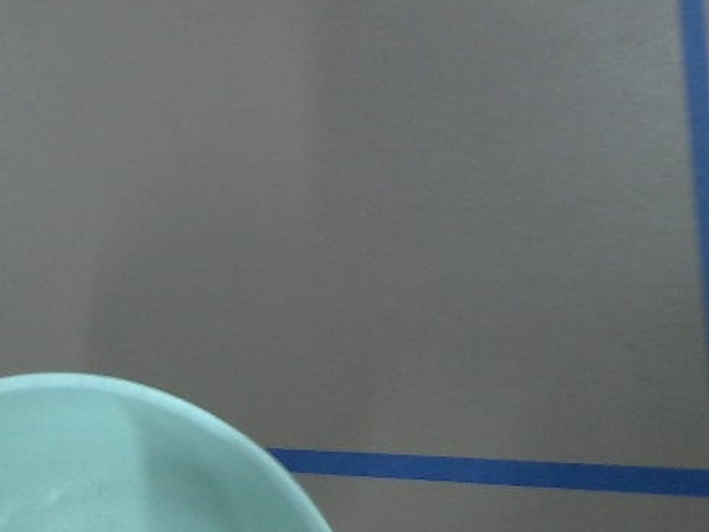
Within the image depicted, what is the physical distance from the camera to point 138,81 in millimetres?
383

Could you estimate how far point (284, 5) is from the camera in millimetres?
374

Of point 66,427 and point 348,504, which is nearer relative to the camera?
point 66,427

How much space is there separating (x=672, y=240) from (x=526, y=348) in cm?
7.0

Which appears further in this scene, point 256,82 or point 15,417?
point 256,82

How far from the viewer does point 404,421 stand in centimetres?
31.1

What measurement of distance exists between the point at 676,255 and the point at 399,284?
0.109 meters

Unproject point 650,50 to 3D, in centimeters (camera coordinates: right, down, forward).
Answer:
(12.3, -9.0, 32.7)

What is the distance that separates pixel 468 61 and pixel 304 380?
159 mm

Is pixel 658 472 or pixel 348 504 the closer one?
pixel 658 472

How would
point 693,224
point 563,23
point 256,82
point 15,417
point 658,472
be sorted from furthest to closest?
point 256,82
point 563,23
point 693,224
point 658,472
point 15,417

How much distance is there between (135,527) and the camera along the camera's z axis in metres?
0.200

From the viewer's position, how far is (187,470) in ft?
0.637

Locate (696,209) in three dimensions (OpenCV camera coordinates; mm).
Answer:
(134, -22, 307)

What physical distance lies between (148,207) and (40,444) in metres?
0.191

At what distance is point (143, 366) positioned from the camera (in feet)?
1.126

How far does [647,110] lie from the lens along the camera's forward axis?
32.1 centimetres

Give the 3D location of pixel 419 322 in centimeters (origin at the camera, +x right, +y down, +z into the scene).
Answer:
(2.7, 2.4, 31.9)

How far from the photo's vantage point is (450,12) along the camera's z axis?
352 millimetres

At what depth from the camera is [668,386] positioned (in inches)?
11.48

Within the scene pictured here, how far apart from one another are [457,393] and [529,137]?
4.45 inches

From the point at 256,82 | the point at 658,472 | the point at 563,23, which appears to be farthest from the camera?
the point at 256,82

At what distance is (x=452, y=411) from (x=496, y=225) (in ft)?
0.261
